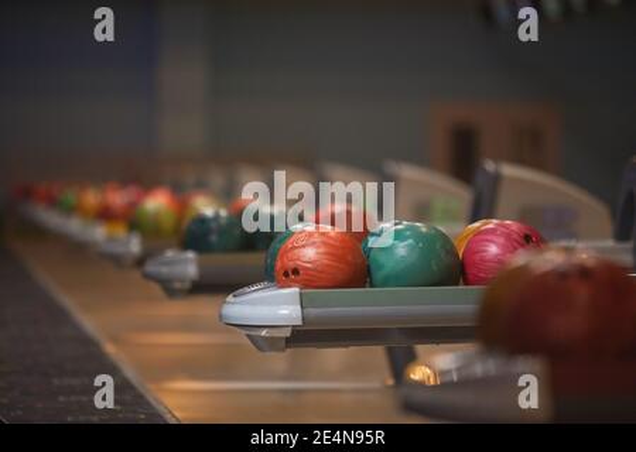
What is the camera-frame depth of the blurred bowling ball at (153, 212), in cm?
898.5
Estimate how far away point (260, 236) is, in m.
6.853
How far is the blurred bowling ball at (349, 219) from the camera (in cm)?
581.8
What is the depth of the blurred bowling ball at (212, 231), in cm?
664.8
